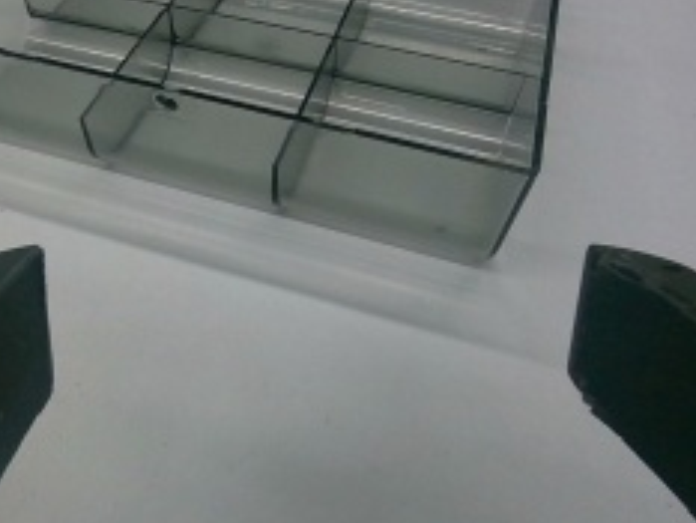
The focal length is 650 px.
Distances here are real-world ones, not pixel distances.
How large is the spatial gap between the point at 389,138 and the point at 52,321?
0.099 m

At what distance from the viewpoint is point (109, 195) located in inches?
7.58

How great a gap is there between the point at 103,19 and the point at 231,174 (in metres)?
0.095

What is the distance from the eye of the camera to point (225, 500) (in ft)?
0.471

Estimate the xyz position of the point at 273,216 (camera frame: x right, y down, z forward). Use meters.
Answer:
(-0.023, -0.013, 0.194)

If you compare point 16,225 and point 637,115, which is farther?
point 637,115

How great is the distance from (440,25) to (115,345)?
17.3 cm

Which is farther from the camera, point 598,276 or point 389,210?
point 389,210

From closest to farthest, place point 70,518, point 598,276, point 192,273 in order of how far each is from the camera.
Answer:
point 598,276
point 70,518
point 192,273

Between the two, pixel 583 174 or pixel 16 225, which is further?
pixel 583 174

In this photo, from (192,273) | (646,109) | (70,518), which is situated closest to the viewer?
(70,518)

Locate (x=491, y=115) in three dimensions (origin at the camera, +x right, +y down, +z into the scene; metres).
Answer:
(0.045, -0.047, 0.216)

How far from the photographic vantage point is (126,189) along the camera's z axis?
19.5 centimetres

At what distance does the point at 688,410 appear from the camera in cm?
8.1

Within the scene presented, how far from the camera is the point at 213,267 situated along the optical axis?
18.1cm

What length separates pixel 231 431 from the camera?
0.153 metres

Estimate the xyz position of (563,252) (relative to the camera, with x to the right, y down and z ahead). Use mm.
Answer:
(60, -3, 196)

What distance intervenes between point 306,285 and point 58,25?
0.144 m

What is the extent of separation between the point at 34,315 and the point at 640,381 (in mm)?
80

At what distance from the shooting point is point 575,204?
0.680ft

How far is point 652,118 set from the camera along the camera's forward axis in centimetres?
23.5

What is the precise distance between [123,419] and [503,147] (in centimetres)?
14.0

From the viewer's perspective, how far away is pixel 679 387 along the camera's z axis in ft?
0.270
